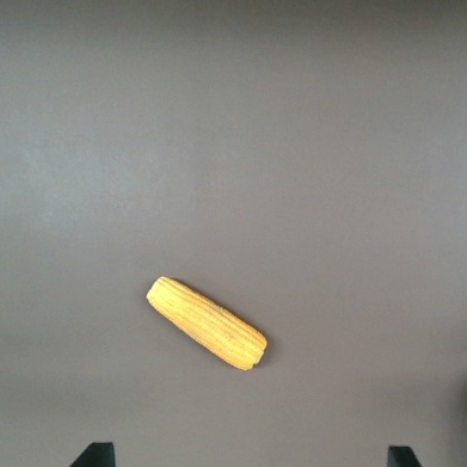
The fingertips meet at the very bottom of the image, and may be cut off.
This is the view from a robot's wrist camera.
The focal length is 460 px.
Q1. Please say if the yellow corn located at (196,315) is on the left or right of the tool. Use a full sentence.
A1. To center on the yellow corn located at (196,315), the arm must translate left.

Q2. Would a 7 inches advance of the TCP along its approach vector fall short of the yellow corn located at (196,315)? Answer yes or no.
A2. yes

